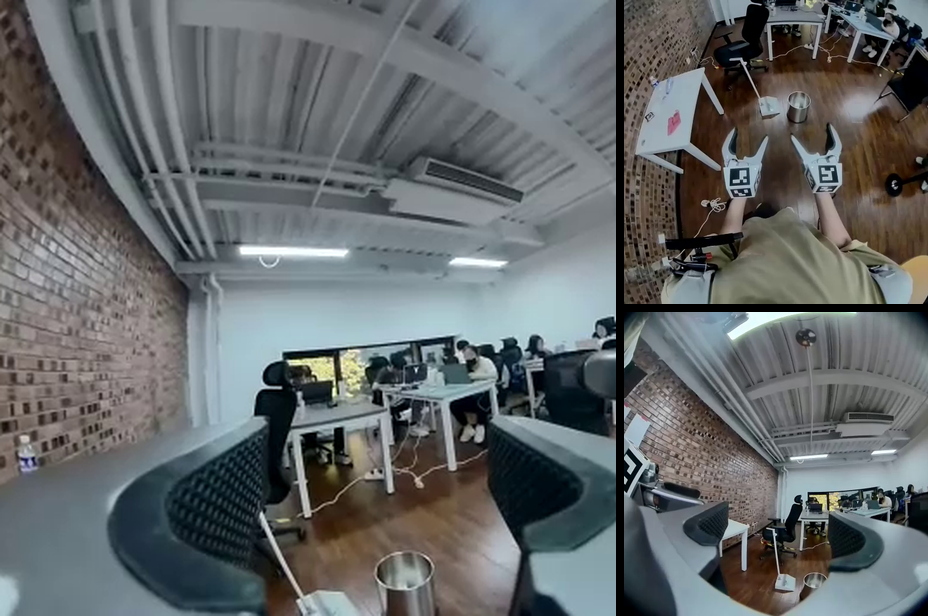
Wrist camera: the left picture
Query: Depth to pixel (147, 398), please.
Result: 222.0 cm
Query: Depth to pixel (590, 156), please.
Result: 122.2 cm
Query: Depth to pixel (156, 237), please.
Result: 251.1 cm
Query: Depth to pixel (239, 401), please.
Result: 375.4 cm
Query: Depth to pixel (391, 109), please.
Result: 159.3 cm
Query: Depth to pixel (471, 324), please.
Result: 485.0 cm
